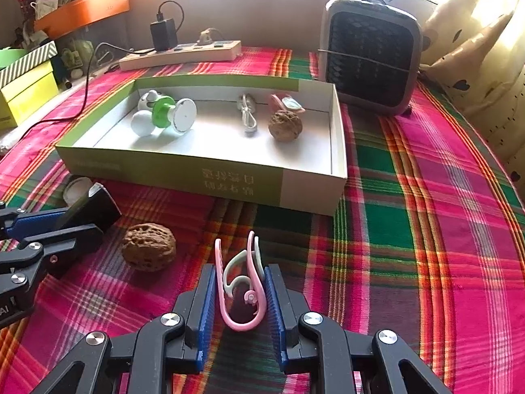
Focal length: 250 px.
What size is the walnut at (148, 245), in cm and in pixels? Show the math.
True span ≈ 2.7 cm
Edges: (148, 222), (148, 271)
Apparent span = 271 - 222 = 49 px
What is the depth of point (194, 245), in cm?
14.9
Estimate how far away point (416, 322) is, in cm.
10.4
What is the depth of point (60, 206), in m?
0.180
